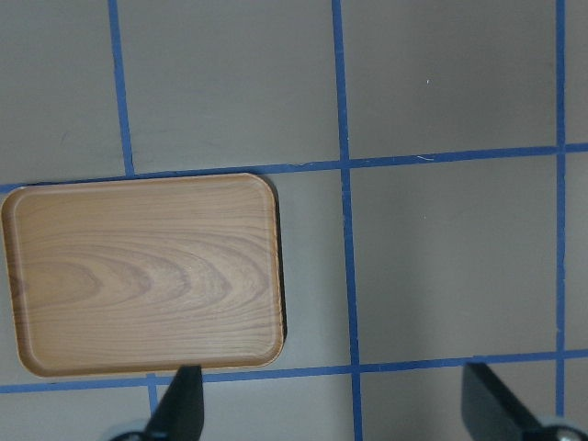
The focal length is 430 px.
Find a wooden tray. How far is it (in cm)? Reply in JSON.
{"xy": [147, 272], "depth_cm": 49.4}
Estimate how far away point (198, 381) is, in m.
0.14
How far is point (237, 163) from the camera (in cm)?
48.3
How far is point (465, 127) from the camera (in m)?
0.48
